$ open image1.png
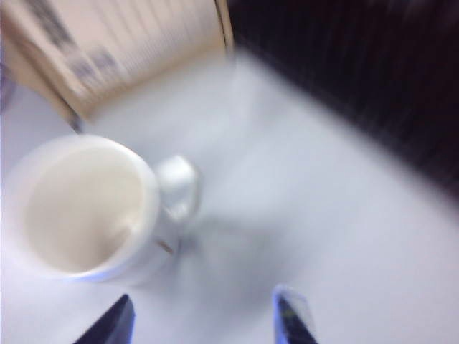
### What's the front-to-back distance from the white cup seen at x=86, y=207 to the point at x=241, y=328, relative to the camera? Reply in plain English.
Along the optical axis, the point at x=241, y=328 is offset behind the white cup seen at x=86, y=207 by 42 mm.

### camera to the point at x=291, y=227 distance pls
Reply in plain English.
From the viewpoint of this photo, the point at x=291, y=227 is 298 mm away.

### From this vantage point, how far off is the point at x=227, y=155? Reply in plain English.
The depth of the point at x=227, y=155 is 325 mm.

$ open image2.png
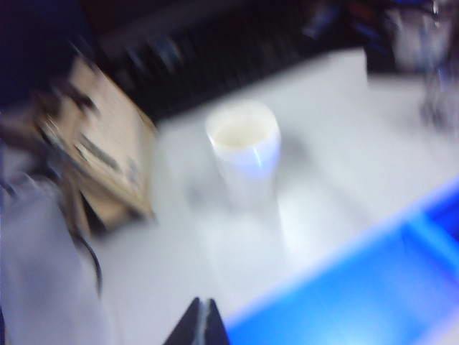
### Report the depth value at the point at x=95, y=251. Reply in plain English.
In this image, the depth of the point at x=95, y=251 is roughly 444 mm.

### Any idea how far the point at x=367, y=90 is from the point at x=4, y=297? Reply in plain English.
The point at x=367, y=90 and the point at x=4, y=297 sit about 624 mm from each other.

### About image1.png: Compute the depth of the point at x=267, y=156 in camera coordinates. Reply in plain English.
The z-distance from the camera to the point at x=267, y=156 is 323 mm.

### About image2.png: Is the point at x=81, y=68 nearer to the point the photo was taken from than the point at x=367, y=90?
Yes.

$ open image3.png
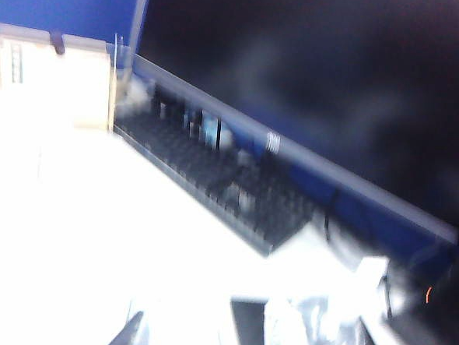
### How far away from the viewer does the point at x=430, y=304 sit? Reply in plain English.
Along the camera's viewing axis, the point at x=430, y=304 is 514 mm out.

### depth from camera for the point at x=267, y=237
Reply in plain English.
The point at x=267, y=237 appears at a camera distance of 530 mm.

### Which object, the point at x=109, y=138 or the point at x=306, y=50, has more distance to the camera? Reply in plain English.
Between the point at x=306, y=50 and the point at x=109, y=138, the one that lies farther from the camera is the point at x=109, y=138.

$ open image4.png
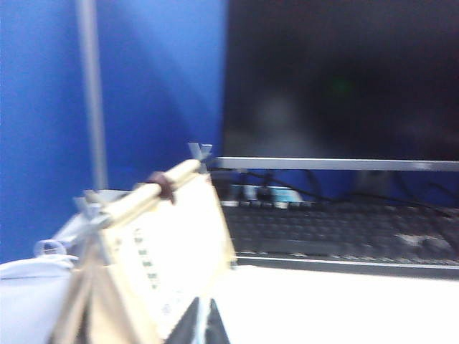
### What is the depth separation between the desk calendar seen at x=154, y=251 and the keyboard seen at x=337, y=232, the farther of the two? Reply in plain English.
The depth gap between the desk calendar seen at x=154, y=251 and the farther keyboard seen at x=337, y=232 is 183 mm.

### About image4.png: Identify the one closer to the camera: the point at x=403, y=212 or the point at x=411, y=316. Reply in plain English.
Looking at the point at x=403, y=212 and the point at x=411, y=316, the camera sits closer to the point at x=411, y=316.

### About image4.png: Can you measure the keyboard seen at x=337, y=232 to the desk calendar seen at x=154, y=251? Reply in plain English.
The desk calendar seen at x=154, y=251 lies at a distance from the keyboard seen at x=337, y=232 of about 291 mm.

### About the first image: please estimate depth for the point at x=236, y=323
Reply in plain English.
From where the picture was taken, the point at x=236, y=323 is about 271 mm away.

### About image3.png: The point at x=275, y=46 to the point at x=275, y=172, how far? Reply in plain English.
The distance of the point at x=275, y=46 from the point at x=275, y=172 is about 244 mm.

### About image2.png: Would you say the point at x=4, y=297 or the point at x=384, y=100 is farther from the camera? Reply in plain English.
Of the pair the point at x=4, y=297 and the point at x=384, y=100, the one farther out is the point at x=384, y=100.

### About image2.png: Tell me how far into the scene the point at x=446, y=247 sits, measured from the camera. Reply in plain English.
The picture puts the point at x=446, y=247 at a depth of 362 mm.

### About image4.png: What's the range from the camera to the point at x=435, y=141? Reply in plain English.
Along the camera's viewing axis, the point at x=435, y=141 is 499 mm out.

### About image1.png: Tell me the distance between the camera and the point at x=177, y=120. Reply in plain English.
The camera's distance to the point at x=177, y=120 comes out to 340 mm.

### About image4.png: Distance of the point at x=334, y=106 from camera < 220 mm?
No.

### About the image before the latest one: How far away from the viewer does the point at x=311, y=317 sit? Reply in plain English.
The camera's distance to the point at x=311, y=317 comes out to 361 mm.

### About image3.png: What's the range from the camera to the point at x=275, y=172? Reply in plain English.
The point at x=275, y=172 has a depth from the camera of 693 mm.

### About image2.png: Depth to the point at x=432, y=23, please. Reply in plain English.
The point at x=432, y=23 lies at roughly 547 mm from the camera.

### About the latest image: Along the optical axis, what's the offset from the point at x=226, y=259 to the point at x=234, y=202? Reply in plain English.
From the viewpoint, the point at x=234, y=202 is farther than the point at x=226, y=259 by approximately 129 mm.

